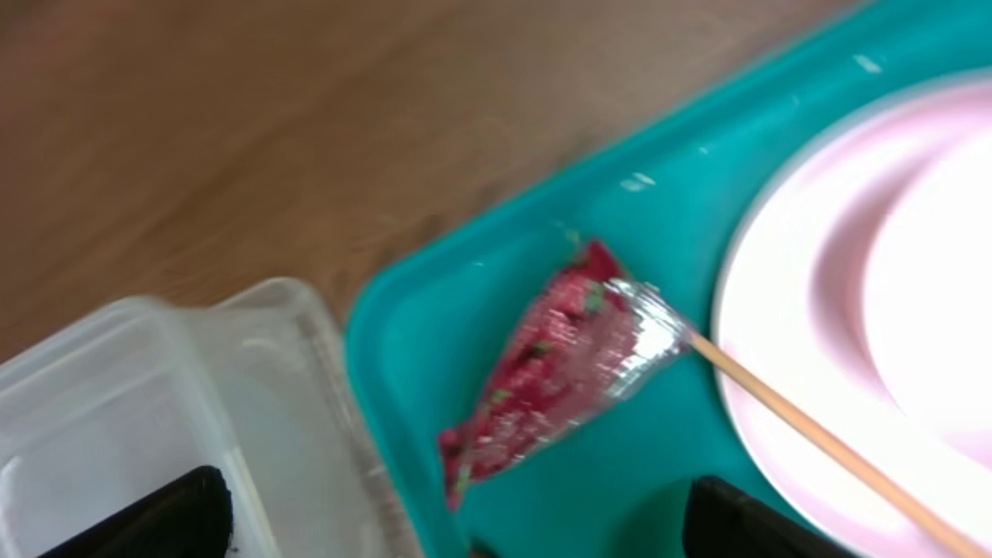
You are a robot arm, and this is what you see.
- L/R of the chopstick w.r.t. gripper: right
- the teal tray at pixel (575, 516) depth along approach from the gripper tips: 4.7 inches
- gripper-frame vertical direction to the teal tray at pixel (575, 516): down
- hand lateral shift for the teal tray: right 2.2 inches
